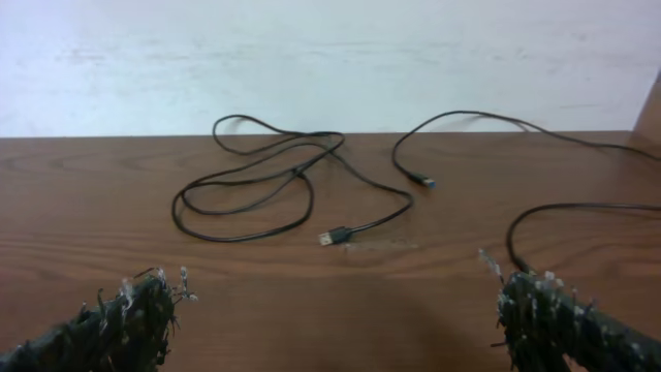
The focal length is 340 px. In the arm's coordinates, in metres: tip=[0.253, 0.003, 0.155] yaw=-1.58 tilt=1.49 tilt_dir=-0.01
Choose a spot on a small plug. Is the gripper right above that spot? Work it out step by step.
Small plug: pixel (338, 236)
Spot straight below the gripper: below the picture
Offset right in the picture: about 0.006 m
Offset up in the picture: about 0.216 m
Picture right, in the arm's axes = (cos(yaw), sin(yaw)) = (cos(-1.58), sin(-1.58)) = (-0.009, -1.000)
Picture up, in the arm's axes = (-sin(yaw), cos(yaw)) = (1.000, -0.009)
Move = offset right * picture right + offset up * picture up = 0.006 * (-0.009, -1.000) + 0.216 * (1.000, -0.009) = (0.216, -0.008) m
Target = tip + move = (0.253, 0.003) + (0.216, -0.008) = (0.469, -0.005) m
Distance to move = sqrt(0.216^2 + (-0.008)^2) = 0.216 m
Lined up (within 0.02 m)? 0.216 >= 0.02, so no
